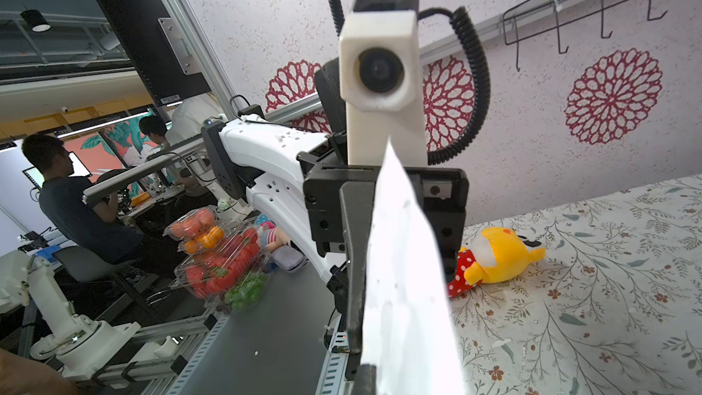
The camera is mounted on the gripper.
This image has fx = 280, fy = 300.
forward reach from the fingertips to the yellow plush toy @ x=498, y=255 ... 12.9 inches
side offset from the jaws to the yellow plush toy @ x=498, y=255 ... Right by 7.9 inches
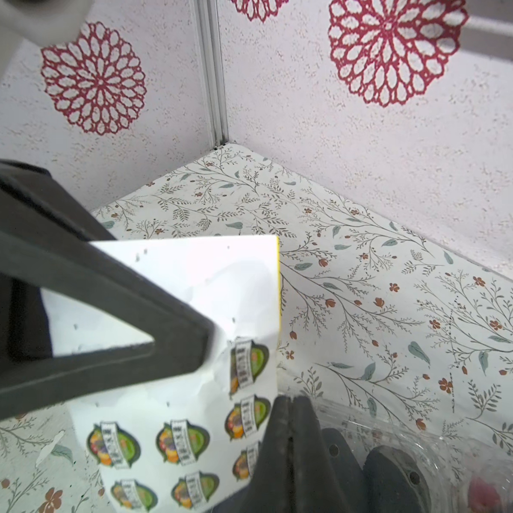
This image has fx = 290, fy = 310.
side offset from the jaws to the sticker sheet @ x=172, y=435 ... Left by 1.6 inches
